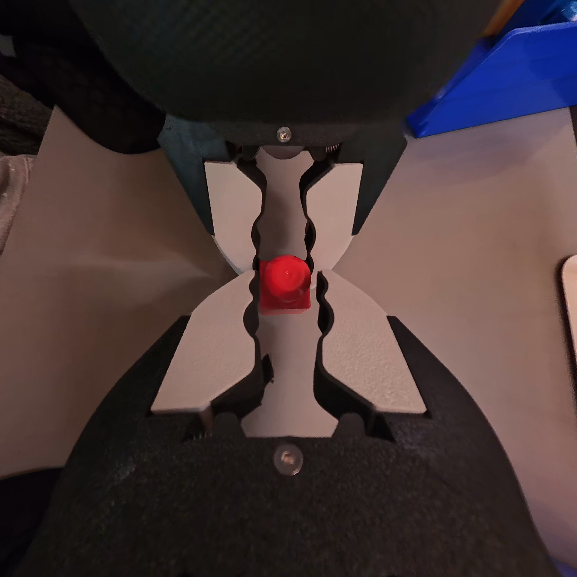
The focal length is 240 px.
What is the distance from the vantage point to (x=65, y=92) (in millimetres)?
209

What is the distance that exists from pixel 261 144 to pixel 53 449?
0.241m

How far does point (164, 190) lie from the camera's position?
218mm

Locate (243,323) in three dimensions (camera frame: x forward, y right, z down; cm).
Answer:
(9.0, -1.7, 1.3)

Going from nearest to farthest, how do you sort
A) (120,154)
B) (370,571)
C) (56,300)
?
(370,571) < (56,300) < (120,154)

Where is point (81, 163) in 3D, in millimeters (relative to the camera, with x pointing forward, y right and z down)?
(215, -183, -111)

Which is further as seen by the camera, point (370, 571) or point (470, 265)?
point (470, 265)

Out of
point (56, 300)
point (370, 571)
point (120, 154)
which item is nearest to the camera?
point (370, 571)

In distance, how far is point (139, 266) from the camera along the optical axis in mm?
202

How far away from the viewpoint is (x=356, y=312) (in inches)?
3.75

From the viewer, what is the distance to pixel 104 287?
19.6 centimetres

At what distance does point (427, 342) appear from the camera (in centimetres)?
21.7

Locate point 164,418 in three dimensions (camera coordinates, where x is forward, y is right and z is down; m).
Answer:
(0.060, -0.031, 0.033)

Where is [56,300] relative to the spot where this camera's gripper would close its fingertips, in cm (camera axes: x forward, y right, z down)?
(4.5, -18.2, 1.8)

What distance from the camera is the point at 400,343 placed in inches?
3.21

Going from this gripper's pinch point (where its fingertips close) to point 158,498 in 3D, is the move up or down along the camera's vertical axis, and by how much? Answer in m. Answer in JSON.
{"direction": "down", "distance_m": 0.047}

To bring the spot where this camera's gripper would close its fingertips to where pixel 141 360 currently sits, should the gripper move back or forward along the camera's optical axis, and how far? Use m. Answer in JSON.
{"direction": "back", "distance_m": 0.069}

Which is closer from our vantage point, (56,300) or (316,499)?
(316,499)

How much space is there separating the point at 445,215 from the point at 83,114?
34.7 cm

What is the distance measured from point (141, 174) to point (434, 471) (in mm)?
274

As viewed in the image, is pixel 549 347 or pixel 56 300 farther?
pixel 549 347

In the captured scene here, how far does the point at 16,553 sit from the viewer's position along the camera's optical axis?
0.459 ft

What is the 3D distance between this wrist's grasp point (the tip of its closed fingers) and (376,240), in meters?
0.128

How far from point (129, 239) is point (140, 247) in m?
0.012

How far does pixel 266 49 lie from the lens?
0.109 ft

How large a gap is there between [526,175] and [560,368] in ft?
0.676

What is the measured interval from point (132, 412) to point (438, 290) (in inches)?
9.78
